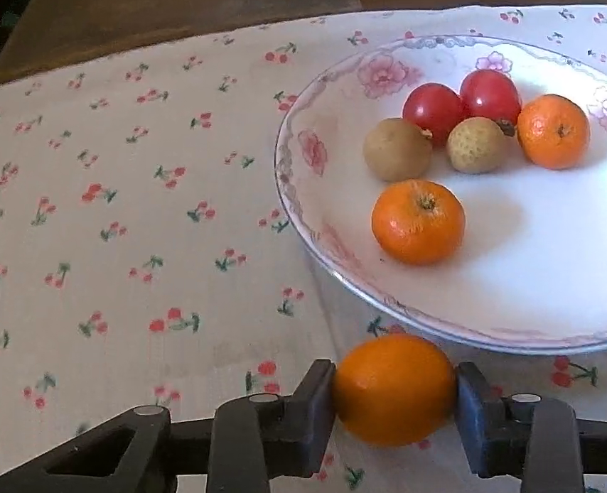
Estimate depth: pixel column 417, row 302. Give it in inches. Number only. 7.2
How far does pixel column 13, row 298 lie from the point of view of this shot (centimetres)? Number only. 20.5
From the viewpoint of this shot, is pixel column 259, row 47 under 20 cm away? Nope
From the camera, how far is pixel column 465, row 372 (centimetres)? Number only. 12.8
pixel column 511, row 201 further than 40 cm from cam Nope
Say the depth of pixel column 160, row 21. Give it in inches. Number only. 13.7
